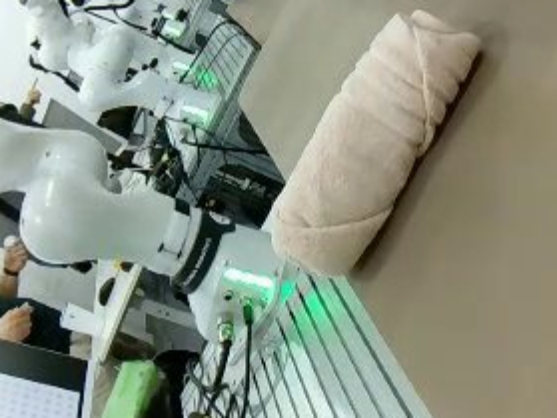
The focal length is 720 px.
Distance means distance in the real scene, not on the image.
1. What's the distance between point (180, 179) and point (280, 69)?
116.4 cm
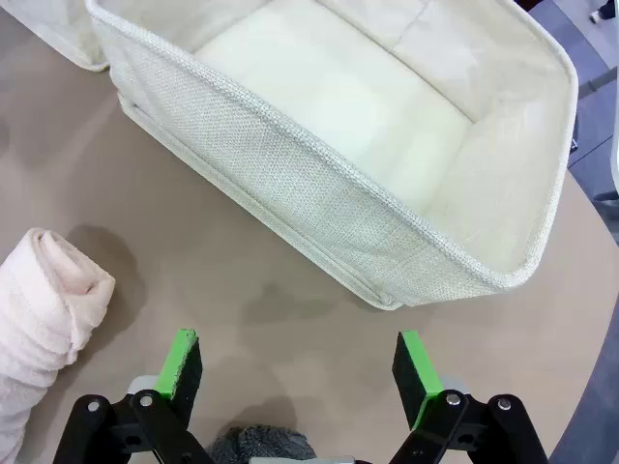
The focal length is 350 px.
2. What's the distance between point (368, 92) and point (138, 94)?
18.9 cm
